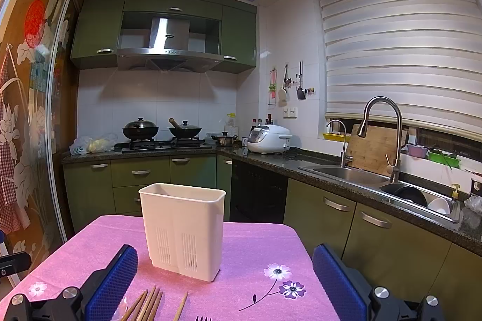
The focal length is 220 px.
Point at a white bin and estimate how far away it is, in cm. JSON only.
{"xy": [182, 218], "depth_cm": 33.4}
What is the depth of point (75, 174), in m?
1.353
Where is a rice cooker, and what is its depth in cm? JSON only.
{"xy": [265, 139], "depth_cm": 146.6}
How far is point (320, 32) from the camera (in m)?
1.267
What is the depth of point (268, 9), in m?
1.672
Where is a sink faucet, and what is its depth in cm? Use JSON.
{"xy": [395, 168], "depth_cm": 81.5}
